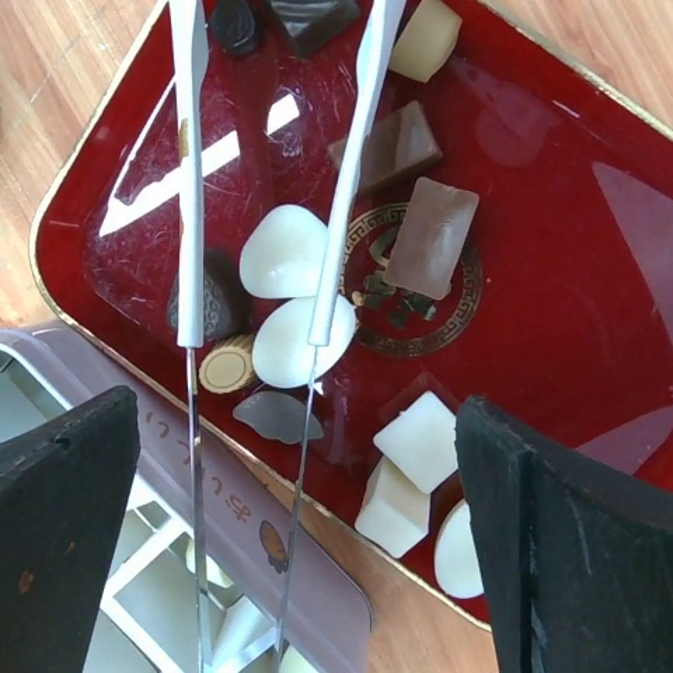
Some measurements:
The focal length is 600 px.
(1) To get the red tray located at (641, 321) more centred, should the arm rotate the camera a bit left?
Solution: no
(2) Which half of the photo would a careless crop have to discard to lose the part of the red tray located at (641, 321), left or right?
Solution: right
